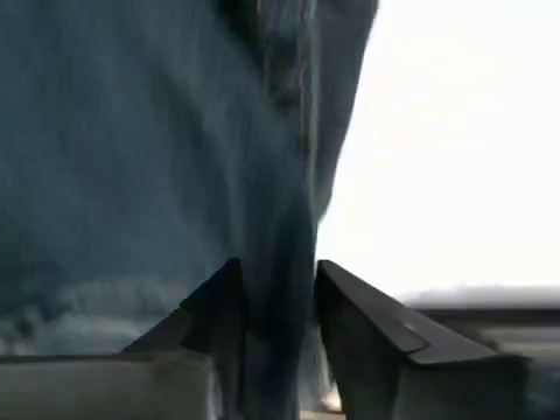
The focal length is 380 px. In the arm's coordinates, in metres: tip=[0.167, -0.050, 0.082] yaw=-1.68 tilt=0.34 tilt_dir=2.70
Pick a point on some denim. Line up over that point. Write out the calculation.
Denim: at (106, 133)
Going straight down, the gripper lands at: (289, 137)
Error right in the picture ≈ -0.072 m
Error up in the picture ≈ 0.015 m
Picture right, in the arm's axes = (cos(yaw), sin(yaw)) = (cos(-1.68), sin(-1.68)) = (-0.109, -0.994)
Picture up, in the arm's axes = (-sin(yaw), cos(yaw)) = (0.994, -0.109)
Move = error right · picture right + error up · picture up = -0.072 · (-0.109, -0.994) + 0.015 · (0.994, -0.109) = (0.023, 0.070) m
Target = tip + move = (0.167, -0.050) + (0.023, 0.070) = (0.190, 0.020) m
Distance to move = √(0.023² + 0.070²) = 0.074 m
Lined up already (within 0.02 m)? 0.074 ≥ 0.02, so no
